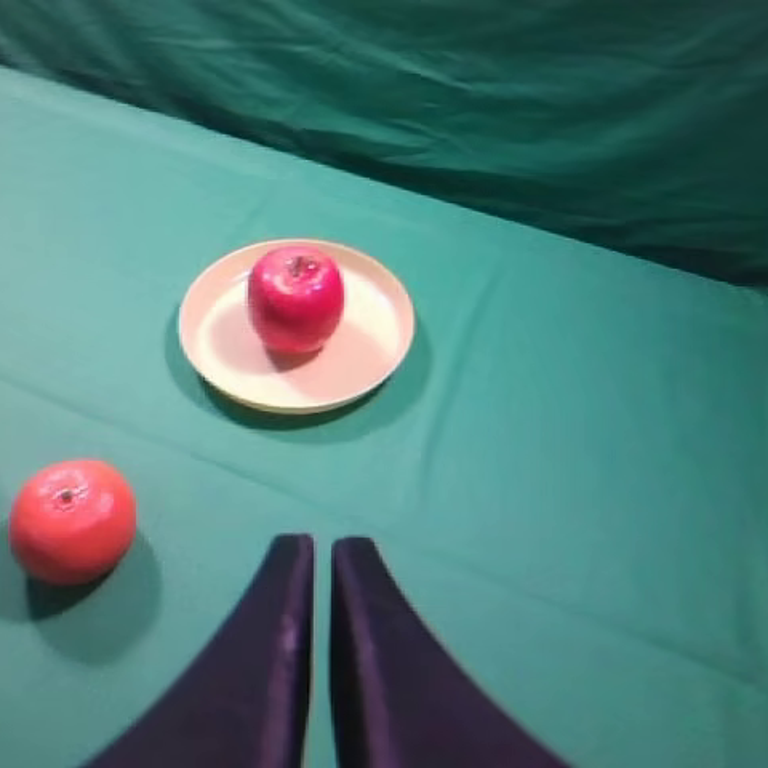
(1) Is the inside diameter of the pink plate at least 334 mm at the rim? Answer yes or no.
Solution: No.
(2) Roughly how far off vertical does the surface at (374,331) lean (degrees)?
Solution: 81
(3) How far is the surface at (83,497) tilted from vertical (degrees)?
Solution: 77
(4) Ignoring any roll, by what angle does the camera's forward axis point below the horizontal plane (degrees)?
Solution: 50
